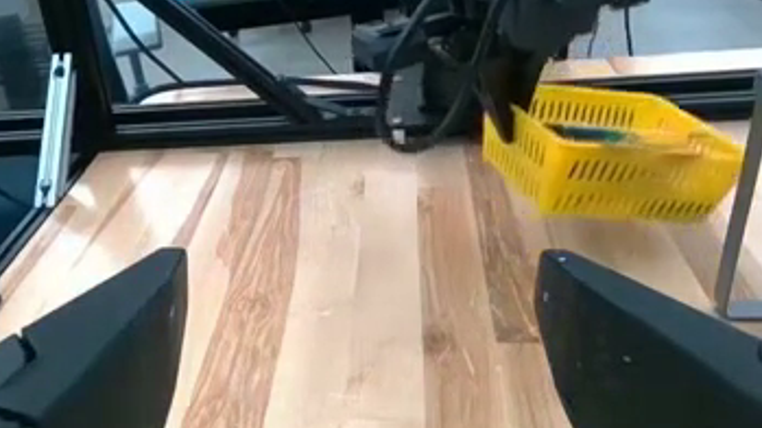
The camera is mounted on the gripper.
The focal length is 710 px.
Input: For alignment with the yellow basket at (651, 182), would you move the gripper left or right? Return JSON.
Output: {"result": "right"}
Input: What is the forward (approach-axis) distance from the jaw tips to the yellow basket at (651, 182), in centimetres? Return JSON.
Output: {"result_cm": 30.8}
